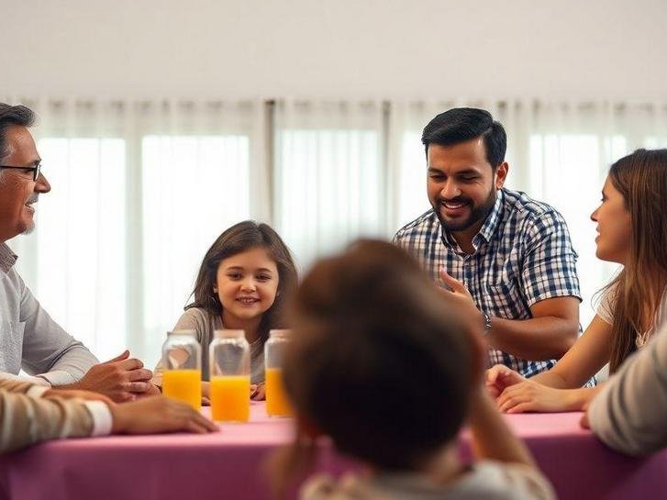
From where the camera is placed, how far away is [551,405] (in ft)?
6.62

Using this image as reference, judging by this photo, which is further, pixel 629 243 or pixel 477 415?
pixel 629 243

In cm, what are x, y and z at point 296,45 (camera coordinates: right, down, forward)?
(-20, -111, 612)

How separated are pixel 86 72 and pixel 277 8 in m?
1.08

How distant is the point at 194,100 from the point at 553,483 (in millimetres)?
4677

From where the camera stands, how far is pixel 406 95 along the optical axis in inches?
244

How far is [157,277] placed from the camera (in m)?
6.09

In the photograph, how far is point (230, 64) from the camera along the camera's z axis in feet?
20.0

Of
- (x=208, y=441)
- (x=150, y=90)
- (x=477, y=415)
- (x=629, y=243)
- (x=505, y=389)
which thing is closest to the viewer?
(x=477, y=415)

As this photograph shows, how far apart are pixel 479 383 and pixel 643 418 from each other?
0.34 m

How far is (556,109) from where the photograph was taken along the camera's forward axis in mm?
6233

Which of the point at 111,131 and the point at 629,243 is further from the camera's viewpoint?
the point at 111,131

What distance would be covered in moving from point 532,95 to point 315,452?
5.25 m

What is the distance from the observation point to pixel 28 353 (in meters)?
3.16

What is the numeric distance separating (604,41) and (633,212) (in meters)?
3.98

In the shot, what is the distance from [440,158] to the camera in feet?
11.5

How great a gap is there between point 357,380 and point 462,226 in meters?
2.43

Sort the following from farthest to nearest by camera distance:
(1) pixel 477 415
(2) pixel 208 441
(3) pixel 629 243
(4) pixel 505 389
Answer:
(3) pixel 629 243, (4) pixel 505 389, (2) pixel 208 441, (1) pixel 477 415

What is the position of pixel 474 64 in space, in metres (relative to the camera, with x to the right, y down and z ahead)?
(0.77, -1.02, 6.21)

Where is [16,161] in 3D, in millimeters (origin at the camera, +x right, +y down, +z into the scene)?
(-818, -227, 2913)

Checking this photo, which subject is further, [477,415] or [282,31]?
[282,31]

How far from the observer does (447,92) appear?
20.3 feet

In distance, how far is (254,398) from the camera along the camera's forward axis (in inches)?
103
